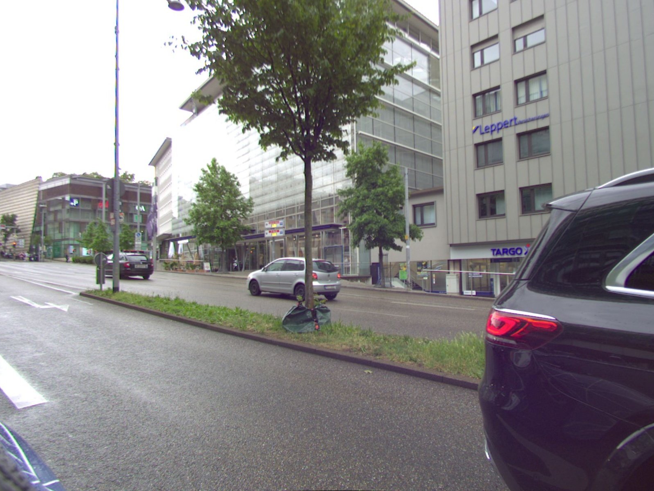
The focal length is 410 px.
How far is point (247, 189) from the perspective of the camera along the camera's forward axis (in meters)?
46.3

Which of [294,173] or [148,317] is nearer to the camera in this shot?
[148,317]

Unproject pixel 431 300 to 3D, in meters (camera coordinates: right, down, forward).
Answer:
(4.02, 2.06, 15.54)

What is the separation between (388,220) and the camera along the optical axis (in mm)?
22640

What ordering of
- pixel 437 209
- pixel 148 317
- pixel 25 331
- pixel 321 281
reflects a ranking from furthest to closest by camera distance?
pixel 437 209
pixel 321 281
pixel 148 317
pixel 25 331

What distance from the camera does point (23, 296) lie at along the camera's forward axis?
46.4ft

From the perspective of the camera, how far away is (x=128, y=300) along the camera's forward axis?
454 inches

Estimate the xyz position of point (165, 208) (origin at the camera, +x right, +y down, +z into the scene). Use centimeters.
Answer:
(-2961, -667, 7594)

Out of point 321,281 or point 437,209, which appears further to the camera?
point 437,209

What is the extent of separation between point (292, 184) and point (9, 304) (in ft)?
93.8

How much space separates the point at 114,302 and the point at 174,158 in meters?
60.7

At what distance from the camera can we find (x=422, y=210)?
2852 cm

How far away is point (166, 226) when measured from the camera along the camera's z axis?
243 feet

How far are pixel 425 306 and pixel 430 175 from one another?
29.9 meters

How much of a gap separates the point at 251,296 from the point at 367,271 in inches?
687

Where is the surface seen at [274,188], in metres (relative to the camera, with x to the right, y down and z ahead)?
(-5.26, -5.61, 41.43)

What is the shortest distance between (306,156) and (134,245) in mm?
42125

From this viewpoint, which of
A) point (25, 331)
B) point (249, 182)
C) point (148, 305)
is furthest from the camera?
point (249, 182)

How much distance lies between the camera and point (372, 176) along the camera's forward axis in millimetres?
21523

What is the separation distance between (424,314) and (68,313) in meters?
8.92

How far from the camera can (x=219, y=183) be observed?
34607 millimetres

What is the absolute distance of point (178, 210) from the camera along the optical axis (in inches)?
2549
